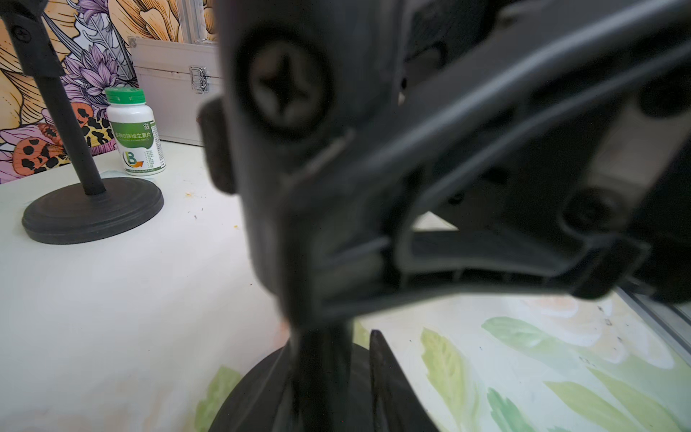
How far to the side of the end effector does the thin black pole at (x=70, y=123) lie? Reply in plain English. About 0.259 m left, I think.
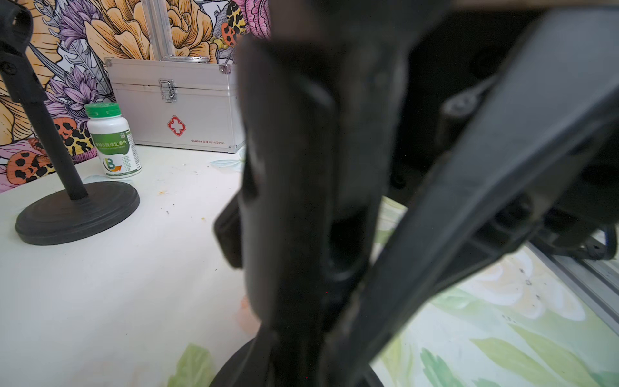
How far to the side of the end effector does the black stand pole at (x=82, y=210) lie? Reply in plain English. About 0.267 m left, I think.
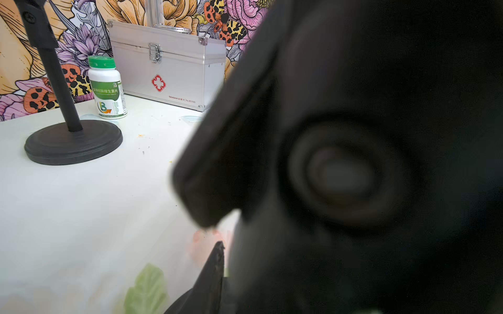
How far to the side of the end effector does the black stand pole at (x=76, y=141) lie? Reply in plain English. About 0.251 m left, I think.
